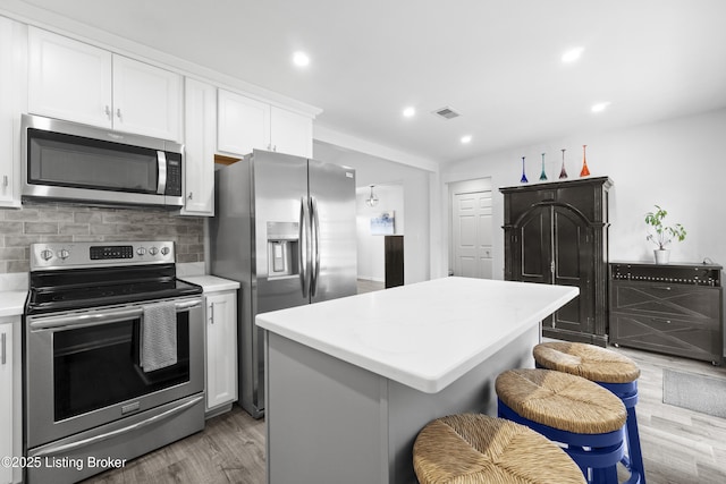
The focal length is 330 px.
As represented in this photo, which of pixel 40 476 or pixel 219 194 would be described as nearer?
pixel 40 476

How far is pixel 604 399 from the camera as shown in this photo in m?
1.12

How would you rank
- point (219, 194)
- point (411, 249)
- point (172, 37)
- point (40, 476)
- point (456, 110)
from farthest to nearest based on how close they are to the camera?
point (411, 249), point (456, 110), point (219, 194), point (172, 37), point (40, 476)

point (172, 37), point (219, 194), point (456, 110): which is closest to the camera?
point (172, 37)

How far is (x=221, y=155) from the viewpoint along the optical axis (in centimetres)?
267

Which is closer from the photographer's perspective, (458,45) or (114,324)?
(114,324)

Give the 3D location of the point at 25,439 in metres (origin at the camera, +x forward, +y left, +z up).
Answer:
(1.59, 1.62, -0.95)

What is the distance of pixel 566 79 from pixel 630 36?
1.96 feet

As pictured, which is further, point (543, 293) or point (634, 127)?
point (634, 127)

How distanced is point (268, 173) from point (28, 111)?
1.33 metres

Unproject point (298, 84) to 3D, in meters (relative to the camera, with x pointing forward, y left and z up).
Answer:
(2.82, 0.55, 1.34)

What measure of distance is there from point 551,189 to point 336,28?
3.28m

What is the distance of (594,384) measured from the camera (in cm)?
123

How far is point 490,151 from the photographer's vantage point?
5168 mm

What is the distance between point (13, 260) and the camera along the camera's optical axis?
79.0 inches

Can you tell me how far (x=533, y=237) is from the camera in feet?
13.9

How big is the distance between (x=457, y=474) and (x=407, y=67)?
2630 millimetres

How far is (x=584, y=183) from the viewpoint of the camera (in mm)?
3838

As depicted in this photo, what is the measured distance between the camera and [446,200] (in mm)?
5879

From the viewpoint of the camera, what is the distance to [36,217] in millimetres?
2092

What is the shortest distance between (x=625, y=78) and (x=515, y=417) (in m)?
3.09

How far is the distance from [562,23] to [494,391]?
220cm

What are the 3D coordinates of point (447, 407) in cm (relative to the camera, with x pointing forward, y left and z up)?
(117, -30, -58)
